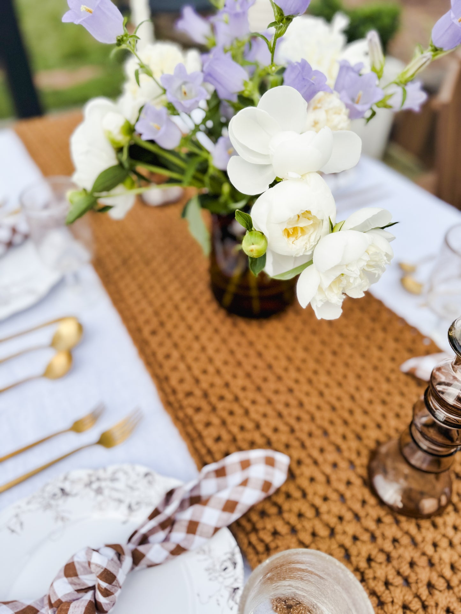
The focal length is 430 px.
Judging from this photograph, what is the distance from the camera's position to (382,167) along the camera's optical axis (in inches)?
36.7

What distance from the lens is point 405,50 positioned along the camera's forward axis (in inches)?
103

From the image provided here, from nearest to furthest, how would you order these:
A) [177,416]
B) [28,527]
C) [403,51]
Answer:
[28,527], [177,416], [403,51]

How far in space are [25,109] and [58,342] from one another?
1738 mm

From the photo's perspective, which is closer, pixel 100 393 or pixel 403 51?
pixel 100 393

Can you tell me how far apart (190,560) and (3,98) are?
2.67 m

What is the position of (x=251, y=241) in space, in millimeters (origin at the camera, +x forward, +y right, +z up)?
(327, 16, 49)

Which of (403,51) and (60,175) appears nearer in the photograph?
(60,175)

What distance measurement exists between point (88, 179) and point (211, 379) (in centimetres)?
30

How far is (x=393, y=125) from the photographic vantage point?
2.11 m

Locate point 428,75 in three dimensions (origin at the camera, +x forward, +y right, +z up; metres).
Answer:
(2.07, 0.95, 1.11)

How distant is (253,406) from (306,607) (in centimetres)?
23

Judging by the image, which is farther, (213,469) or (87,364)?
(87,364)

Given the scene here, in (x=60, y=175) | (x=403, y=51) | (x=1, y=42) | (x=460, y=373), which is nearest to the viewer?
(x=460, y=373)

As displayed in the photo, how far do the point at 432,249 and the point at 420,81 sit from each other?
1.19 ft

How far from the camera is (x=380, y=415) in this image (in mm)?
545

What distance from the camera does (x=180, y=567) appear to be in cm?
42

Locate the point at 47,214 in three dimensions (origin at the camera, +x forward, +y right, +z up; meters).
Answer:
(0.60, -0.26, 0.13)

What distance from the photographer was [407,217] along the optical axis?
82 centimetres

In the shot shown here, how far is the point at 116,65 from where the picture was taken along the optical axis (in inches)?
103

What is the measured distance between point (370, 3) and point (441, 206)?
221cm

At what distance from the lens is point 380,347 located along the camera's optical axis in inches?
24.4

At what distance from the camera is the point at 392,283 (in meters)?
0.71
